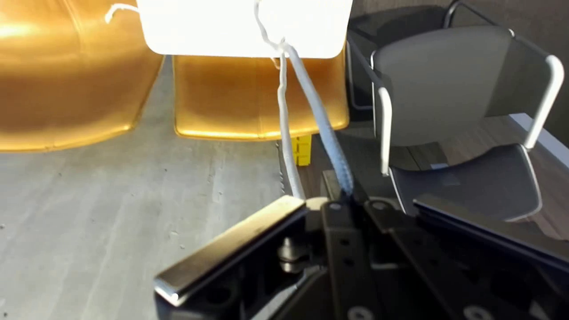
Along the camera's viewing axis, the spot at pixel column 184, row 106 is 68cm out.
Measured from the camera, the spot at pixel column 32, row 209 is 66cm away.
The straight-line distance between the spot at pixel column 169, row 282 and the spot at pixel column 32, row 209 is 75cm.
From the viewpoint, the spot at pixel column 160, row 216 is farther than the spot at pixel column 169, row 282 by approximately 55cm.
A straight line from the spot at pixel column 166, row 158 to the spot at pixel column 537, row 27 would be 181cm long.
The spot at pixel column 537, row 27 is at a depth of 156cm.
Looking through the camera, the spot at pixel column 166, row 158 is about 74cm away.
